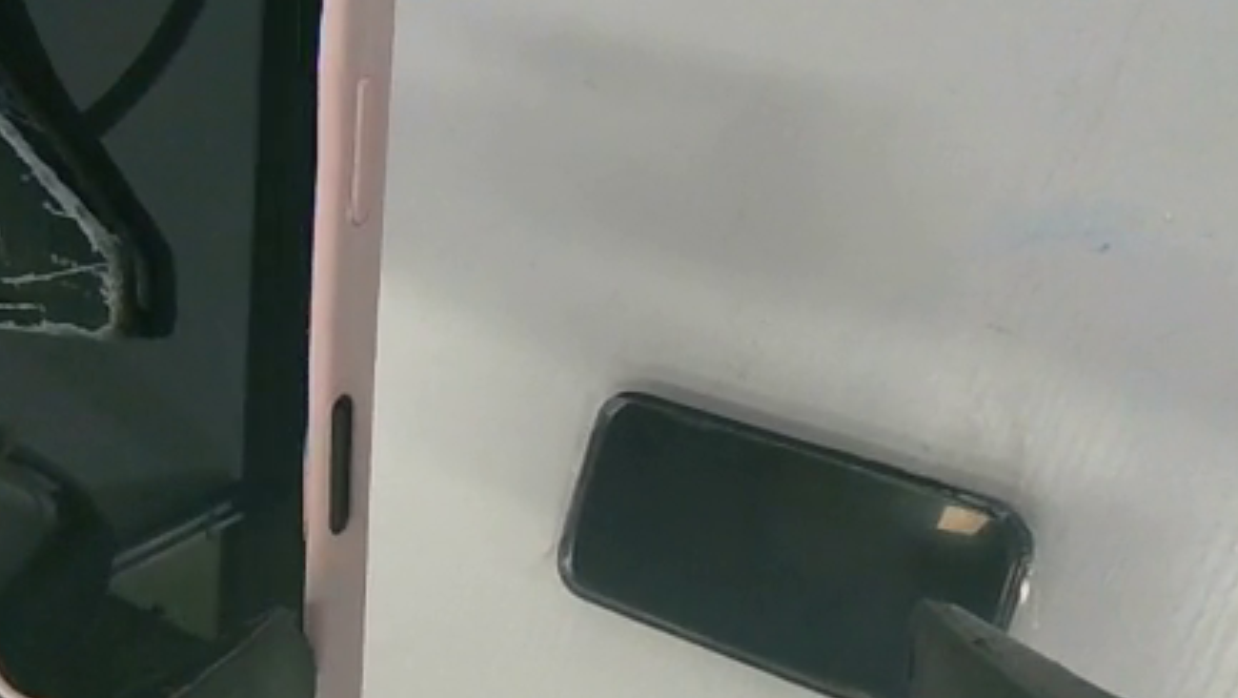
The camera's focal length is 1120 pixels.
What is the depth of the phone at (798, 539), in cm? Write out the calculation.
Real size ≈ 7.5 cm
Edges: (759, 668), (827, 450)
Size in pixels = sqrt((827 - 759)^2 + (668 - 450)^2) = 228 px
Depth = focal length * real size / size in pixels = 1120 * 7.5 / 228 = 36.8 cm
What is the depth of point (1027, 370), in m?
0.342
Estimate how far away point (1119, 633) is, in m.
0.332
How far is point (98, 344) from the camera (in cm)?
16.2
